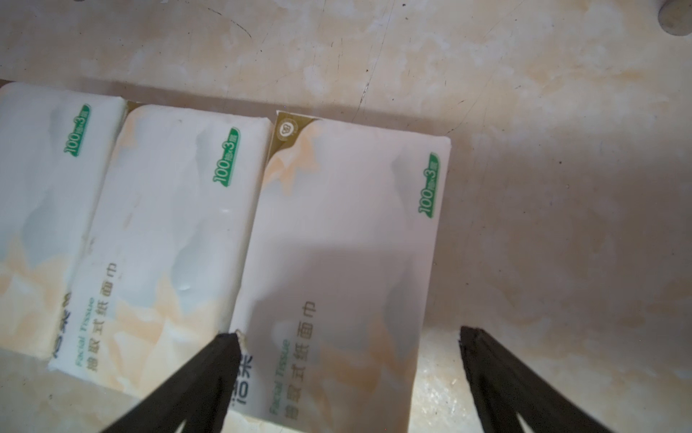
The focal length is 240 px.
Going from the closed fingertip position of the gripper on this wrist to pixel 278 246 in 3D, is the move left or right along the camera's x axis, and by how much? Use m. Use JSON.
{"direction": "left", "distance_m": 0.033}

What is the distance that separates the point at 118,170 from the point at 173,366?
0.320 ft

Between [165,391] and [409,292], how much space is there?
0.088 meters

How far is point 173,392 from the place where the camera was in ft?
0.220

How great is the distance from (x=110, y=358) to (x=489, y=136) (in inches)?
9.52

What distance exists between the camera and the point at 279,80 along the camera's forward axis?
185 millimetres

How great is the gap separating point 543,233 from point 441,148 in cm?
9.7

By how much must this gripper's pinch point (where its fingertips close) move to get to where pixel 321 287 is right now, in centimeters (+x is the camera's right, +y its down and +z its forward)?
(-1.2, -2.0, 1.4)

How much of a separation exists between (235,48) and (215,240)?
0.511 ft

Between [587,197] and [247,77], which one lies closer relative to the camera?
[587,197]

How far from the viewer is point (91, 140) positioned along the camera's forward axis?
0.438 feet

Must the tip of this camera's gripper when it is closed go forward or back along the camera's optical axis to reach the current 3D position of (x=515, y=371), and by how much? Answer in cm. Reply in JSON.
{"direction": "back", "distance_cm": 2.4}

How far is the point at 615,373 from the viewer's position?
0.462 ft

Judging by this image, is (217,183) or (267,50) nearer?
(217,183)

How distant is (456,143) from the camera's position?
16.6 cm

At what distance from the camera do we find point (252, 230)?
0.394ft

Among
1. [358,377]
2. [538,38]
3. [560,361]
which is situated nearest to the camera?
[358,377]

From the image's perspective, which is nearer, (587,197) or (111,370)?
(111,370)

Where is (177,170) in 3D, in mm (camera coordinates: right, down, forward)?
(-85, -20, 122)

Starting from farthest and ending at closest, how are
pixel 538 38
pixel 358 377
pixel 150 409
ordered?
pixel 538 38 > pixel 358 377 > pixel 150 409

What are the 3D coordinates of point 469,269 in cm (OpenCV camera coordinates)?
(7.8, 3.4, 15.6)

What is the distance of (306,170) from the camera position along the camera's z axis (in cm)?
11.7

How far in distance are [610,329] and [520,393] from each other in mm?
133

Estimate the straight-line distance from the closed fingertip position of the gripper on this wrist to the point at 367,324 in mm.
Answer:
14

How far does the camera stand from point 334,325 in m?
0.106

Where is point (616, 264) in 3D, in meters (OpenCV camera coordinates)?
(0.164, 0.029, 0.148)

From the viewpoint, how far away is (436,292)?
0.156 metres
